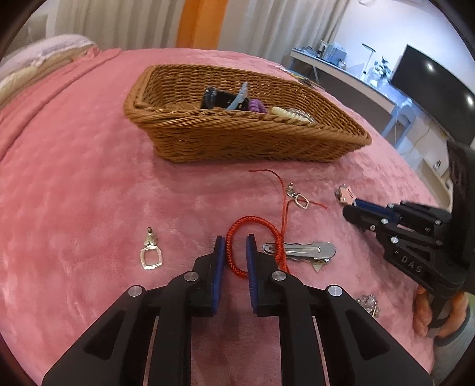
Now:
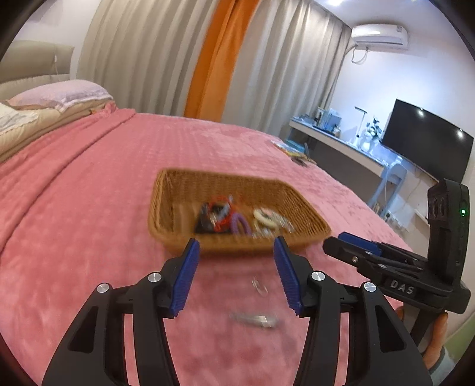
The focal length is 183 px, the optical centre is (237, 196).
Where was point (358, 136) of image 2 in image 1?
[365, 72]
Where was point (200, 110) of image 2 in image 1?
[193, 42]
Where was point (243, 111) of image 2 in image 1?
[240, 41]
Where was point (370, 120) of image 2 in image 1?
[379, 59]
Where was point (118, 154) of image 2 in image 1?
[101, 80]
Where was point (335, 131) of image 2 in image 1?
[340, 65]
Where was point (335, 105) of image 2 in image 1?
[339, 41]
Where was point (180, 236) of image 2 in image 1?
[175, 110]
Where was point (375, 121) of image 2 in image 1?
[384, 61]
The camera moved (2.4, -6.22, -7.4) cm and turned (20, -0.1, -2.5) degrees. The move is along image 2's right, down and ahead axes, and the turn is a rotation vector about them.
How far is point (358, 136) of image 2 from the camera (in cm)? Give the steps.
Same point in image 1: (365, 72)
Lens distortion: too large to triangulate
Estimated depth ≈ 162.8 cm
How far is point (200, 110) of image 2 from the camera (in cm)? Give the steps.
Same point in image 1: (193, 42)
Lens distortion: too large to triangulate
Estimated depth ≈ 172.1 cm
